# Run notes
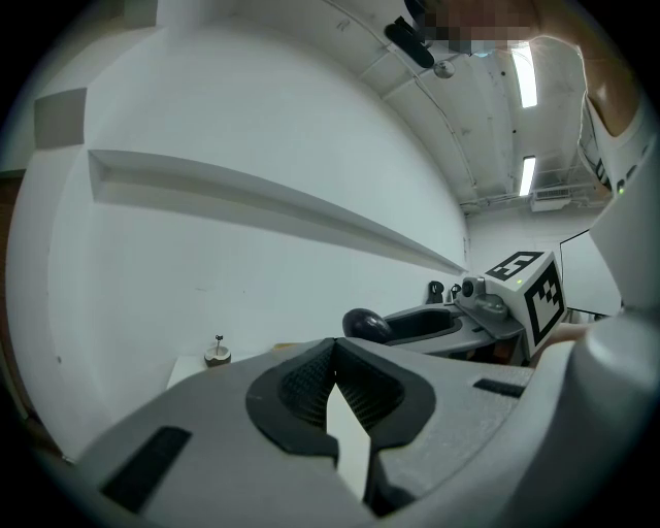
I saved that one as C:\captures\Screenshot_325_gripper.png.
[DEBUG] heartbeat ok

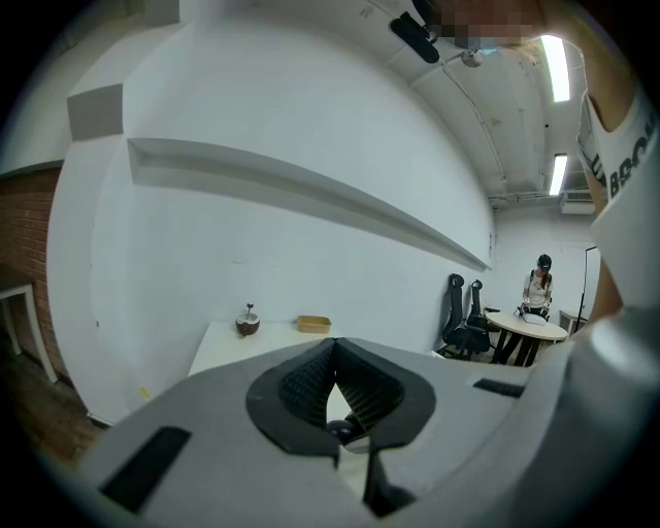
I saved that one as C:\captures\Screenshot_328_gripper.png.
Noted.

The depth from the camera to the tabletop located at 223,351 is 43.2cm.
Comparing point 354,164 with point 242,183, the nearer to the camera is point 242,183.
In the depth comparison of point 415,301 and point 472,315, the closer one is point 415,301.
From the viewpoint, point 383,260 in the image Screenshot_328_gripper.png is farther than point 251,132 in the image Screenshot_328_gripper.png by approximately 58.3cm.
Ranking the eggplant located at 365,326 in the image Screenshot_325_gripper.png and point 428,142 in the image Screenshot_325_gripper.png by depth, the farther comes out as point 428,142 in the image Screenshot_325_gripper.png.
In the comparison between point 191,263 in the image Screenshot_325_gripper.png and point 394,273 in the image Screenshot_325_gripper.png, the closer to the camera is point 191,263 in the image Screenshot_325_gripper.png.
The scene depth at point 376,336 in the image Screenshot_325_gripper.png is 12.7cm.
